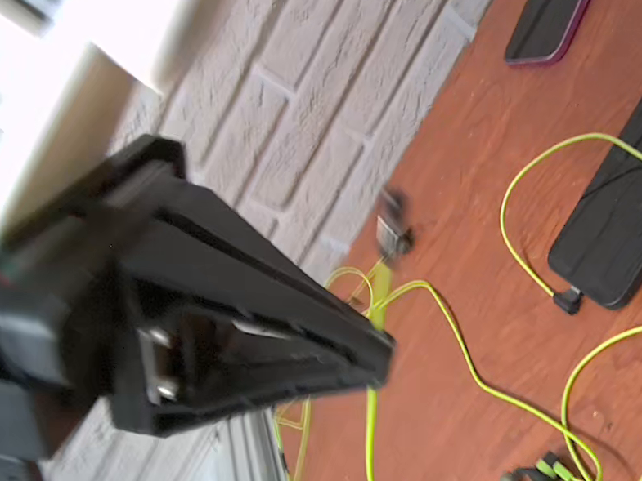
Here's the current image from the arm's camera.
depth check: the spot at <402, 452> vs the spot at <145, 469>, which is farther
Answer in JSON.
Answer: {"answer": "spot at <145, 469>"}
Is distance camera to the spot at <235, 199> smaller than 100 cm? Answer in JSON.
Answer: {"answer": true}
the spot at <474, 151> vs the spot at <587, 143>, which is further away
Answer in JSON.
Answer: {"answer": "spot at <474, 151>"}
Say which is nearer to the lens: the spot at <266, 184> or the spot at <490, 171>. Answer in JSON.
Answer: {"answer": "spot at <490, 171>"}
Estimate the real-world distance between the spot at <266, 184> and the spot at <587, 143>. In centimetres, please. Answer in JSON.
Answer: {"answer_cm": 35.9}
